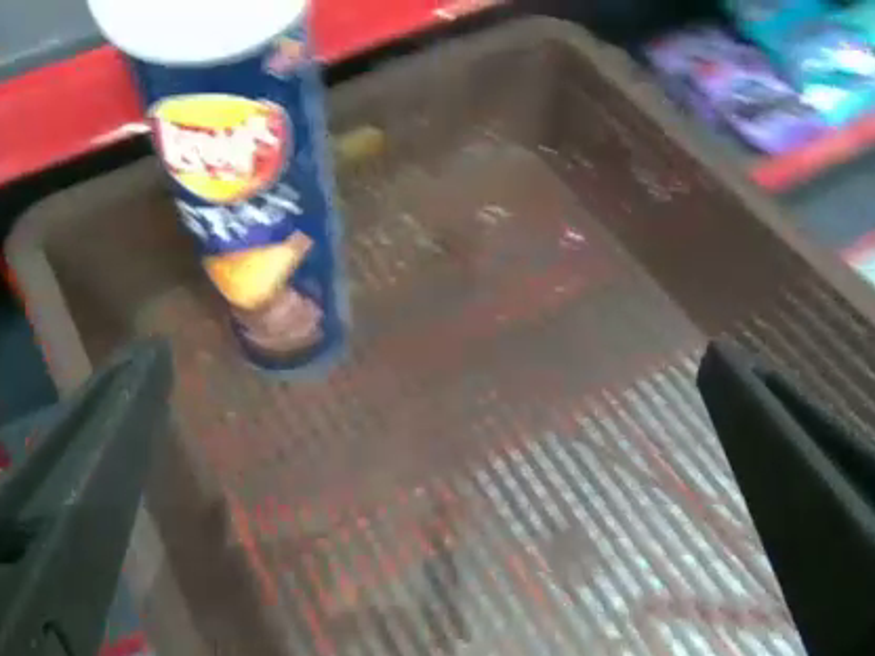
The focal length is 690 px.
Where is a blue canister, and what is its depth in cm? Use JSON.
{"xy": [224, 66], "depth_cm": 23.9}
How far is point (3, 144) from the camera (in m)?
0.336
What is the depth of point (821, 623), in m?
0.088
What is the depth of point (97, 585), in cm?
8.9
